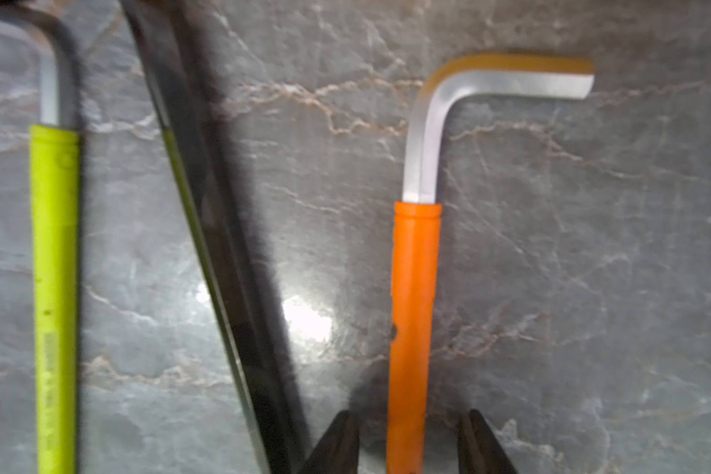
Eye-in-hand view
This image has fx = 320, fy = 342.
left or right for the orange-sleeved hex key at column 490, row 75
Right.
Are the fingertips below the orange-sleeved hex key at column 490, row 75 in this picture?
Yes.
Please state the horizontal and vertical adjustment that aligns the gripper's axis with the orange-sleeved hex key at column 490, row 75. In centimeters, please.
Right by 1.8 cm, up by 8.9 cm.
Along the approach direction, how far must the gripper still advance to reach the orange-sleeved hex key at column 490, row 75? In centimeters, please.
Roughly 1.7 cm.
